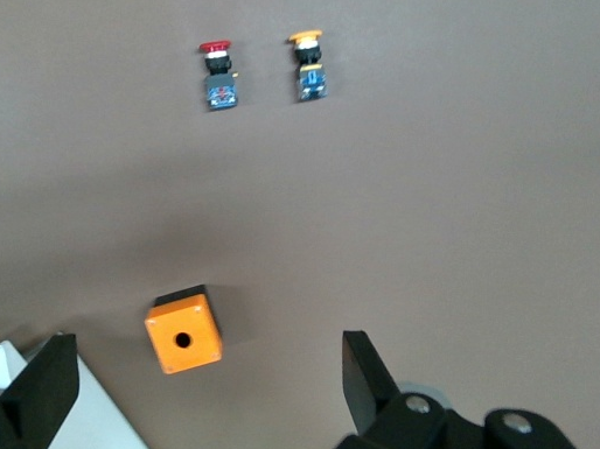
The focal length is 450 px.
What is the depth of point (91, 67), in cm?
55.3
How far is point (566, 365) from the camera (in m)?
0.621
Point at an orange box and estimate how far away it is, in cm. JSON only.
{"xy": [181, 323], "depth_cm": 55.5}
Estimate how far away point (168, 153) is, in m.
0.572
